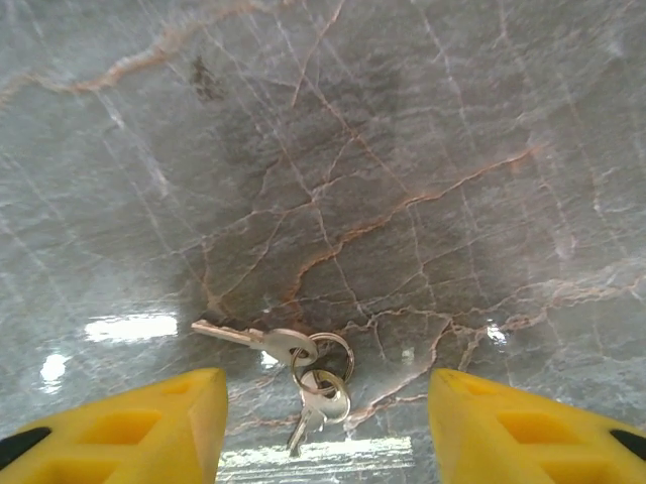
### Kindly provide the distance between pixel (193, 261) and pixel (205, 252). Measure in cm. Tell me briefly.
Somewhere around 0.4 cm.

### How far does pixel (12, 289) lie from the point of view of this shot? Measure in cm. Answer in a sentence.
Pixel (12, 289) sits about 9.2 cm away.

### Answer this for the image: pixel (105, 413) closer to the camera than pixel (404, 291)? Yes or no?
yes

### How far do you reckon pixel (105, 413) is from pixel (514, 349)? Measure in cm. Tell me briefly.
Roughly 9.0 cm.

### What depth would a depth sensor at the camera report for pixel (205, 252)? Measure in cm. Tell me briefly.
Roughly 8.9 cm from the viewpoint.

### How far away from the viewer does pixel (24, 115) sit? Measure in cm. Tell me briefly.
Somewhere near 8.0 cm.

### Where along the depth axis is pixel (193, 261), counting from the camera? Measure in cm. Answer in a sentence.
It's about 9.0 cm away.

